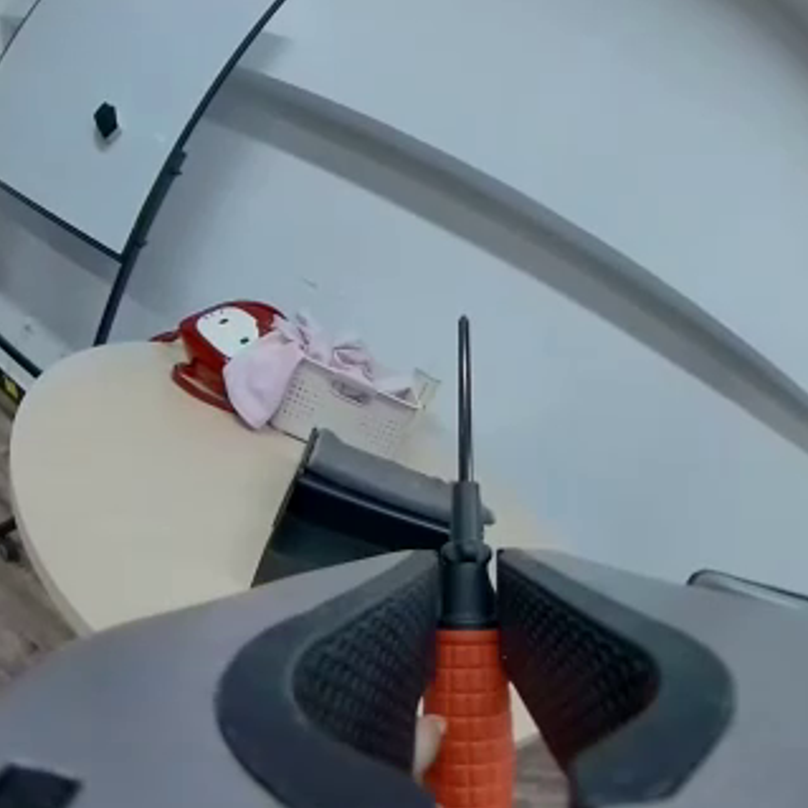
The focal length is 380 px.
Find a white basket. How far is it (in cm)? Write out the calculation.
Pixel: (322, 398)
Edge pixels: (286, 389), (417, 417)
Span in pixels = sqrt((417 - 286)**2 + (417 - 389)**2) = 134 px
True span ~ 22.5 cm
Depth = focal length * true span / span in pixels = 380 * 22.5 / 134 = 63.8 cm
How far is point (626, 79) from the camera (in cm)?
99.6
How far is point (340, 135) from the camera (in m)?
1.058
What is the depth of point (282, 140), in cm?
104.6
